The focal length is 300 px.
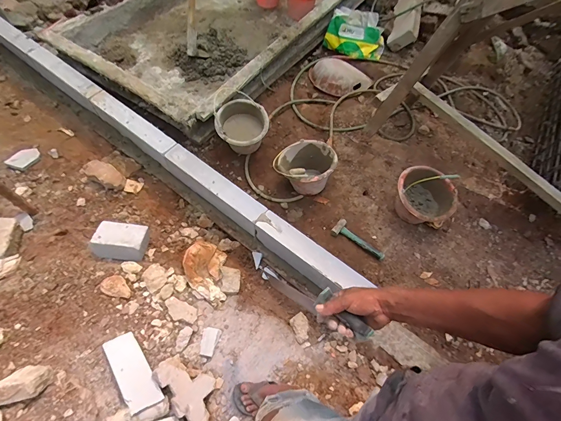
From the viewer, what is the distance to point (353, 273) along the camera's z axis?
4.325ft

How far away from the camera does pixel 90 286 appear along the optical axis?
124.5 cm

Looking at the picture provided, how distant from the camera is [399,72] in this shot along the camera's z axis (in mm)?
2474

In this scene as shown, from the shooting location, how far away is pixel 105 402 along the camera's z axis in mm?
987

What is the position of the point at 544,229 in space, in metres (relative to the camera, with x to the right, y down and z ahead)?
(1.490, 0.110, 1.708)

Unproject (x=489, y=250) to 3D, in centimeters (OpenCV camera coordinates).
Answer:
(115.5, 22.0, 167.2)

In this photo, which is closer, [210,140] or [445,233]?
[445,233]

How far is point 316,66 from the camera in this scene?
2.520 m

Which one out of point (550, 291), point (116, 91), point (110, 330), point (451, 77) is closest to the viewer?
point (110, 330)

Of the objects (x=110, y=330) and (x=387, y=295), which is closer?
(x=387, y=295)

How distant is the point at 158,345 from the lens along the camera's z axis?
1157 mm

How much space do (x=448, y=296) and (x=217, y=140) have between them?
65.92 inches

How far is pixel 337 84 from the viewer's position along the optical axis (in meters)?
2.196

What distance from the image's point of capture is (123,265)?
4.384 feet

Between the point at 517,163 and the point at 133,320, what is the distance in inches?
77.22

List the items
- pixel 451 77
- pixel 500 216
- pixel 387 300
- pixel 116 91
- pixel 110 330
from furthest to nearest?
pixel 451 77 > pixel 116 91 > pixel 500 216 > pixel 110 330 > pixel 387 300

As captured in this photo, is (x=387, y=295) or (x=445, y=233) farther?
(x=445, y=233)

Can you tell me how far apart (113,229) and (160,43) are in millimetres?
1782

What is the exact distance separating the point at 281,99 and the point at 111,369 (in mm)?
1970

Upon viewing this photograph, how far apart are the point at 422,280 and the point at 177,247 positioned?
1.260 metres

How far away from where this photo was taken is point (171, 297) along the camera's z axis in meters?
1.282

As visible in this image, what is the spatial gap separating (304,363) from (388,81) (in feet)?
7.276

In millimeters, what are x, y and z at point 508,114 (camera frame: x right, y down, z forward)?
(1716, -719, 2276)
